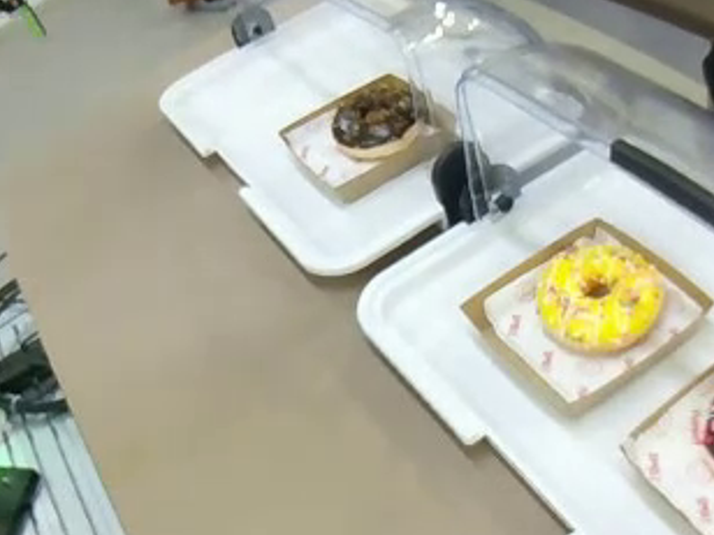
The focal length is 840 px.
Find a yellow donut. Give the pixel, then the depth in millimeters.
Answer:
[599, 292], 610 millimeters

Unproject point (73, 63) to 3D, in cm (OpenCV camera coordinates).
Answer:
(-113.6, -84.5, 321.5)

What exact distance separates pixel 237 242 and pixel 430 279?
0.221 metres

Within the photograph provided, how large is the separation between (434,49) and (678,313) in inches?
10.59

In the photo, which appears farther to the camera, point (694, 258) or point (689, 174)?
point (694, 258)

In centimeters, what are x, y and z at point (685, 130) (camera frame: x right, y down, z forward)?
(19.6, -8.5, 47.6)

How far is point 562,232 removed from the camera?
68.6 centimetres

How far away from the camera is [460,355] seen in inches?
24.66

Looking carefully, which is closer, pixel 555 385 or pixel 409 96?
pixel 555 385

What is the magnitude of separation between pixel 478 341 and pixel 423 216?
0.464 ft

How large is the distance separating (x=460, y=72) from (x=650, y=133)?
183 millimetres

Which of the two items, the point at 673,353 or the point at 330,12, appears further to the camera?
the point at 330,12

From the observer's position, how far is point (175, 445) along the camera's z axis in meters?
0.653

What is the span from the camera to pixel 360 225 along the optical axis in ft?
2.494

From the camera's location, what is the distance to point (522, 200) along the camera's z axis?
0.712m

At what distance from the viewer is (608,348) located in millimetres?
580

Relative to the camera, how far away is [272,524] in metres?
0.578

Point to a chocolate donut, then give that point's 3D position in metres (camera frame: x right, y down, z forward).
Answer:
(372, 116), at (0.015, -0.153, 0.844)

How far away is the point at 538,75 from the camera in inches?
21.76
